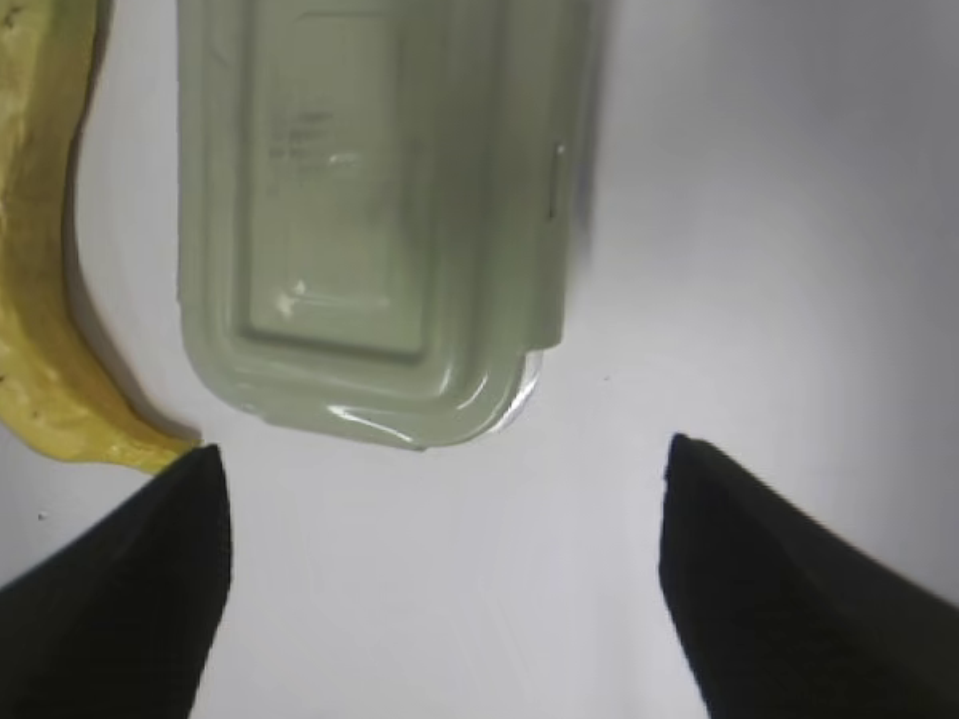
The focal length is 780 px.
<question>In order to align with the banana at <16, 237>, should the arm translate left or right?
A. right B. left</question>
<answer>B</answer>
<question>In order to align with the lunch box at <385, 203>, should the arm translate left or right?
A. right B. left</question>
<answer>B</answer>
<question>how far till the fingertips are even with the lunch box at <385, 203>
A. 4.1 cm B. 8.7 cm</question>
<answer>B</answer>
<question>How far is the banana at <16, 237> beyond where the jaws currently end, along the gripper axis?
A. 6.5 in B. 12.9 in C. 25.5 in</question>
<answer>A</answer>
